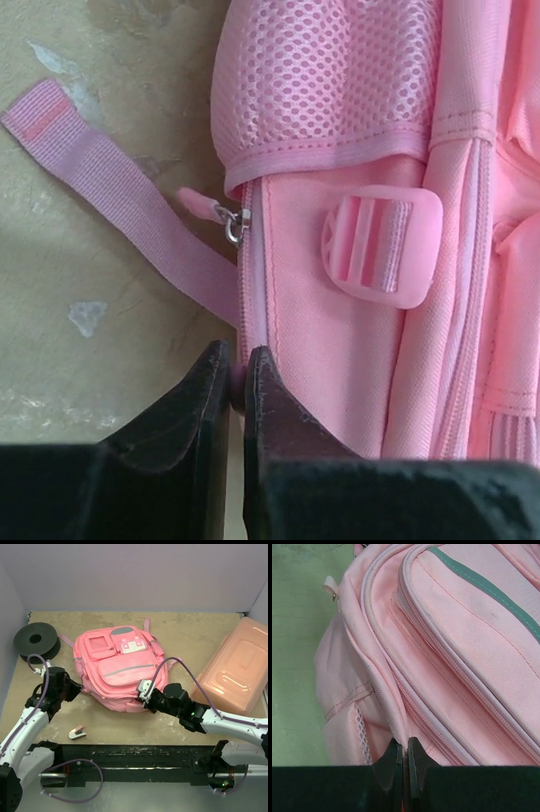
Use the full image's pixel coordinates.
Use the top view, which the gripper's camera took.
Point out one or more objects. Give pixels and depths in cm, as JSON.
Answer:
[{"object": "pink buckle", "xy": [378, 246], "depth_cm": 14.4}, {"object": "loose strap", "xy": [119, 193], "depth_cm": 21.3}]

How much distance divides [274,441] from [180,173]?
0.571ft

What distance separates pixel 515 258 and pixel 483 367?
0.038 metres

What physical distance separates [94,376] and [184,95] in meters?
0.136

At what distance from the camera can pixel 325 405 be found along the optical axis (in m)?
0.157

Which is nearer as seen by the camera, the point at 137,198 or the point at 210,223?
the point at 137,198

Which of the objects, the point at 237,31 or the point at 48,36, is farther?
the point at 48,36

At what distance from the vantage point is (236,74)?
154 millimetres

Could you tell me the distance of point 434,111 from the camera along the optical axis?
0.475ft

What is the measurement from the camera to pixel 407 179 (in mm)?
150

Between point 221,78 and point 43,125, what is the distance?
0.080m

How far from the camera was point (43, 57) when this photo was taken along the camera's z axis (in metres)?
0.185

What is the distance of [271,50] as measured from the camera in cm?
15.0

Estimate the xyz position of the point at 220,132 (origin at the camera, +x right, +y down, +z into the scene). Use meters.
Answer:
(-0.016, -0.046, 0.162)

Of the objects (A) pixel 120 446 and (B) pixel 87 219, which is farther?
(B) pixel 87 219

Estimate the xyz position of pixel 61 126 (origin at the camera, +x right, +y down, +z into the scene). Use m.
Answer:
(-0.084, -0.058, 0.194)

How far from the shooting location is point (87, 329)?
0.217 meters

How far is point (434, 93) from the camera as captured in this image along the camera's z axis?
148 mm
